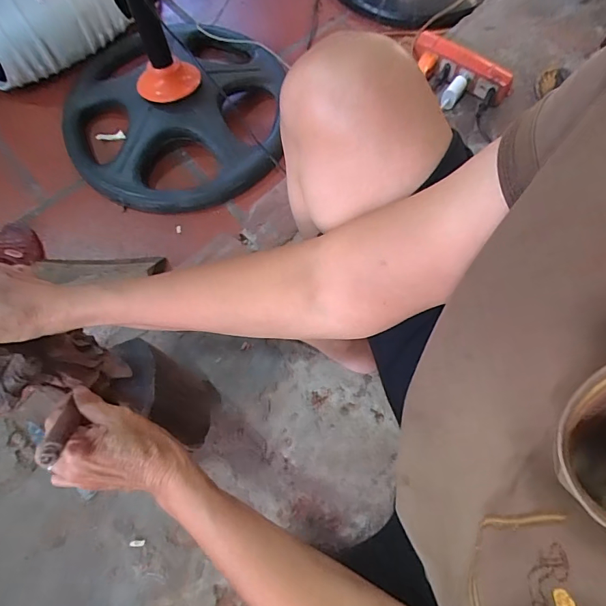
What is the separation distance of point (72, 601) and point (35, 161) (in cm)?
74.4

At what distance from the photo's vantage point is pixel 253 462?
23.36 inches

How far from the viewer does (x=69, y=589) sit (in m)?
0.536

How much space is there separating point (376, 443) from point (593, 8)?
37.15 inches

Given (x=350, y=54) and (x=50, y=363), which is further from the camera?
(x=50, y=363)

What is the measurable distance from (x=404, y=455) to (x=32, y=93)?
0.962 metres

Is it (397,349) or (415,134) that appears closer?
(415,134)

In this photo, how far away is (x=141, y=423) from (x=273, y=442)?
27.5cm

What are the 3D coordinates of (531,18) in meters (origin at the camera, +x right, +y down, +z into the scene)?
(0.461, -0.573, 0.845)

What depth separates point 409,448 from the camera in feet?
0.905

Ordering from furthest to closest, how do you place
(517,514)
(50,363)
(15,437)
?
(15,437)
(50,363)
(517,514)

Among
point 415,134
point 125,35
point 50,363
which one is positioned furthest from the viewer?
point 125,35

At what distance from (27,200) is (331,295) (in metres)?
0.799

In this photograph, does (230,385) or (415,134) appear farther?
(230,385)

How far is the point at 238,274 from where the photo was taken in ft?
1.083

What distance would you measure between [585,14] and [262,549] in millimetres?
1089

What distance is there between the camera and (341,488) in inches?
23.21

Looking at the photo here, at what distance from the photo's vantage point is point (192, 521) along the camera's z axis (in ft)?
1.107

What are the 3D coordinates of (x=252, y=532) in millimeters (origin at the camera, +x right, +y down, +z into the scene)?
(-40, 179, 326)

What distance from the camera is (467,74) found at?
0.746 metres

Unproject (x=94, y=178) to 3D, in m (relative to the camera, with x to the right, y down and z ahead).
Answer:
(-0.383, -0.229, 0.769)

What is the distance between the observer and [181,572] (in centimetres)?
55.2

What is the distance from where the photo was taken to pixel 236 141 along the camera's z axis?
778 mm
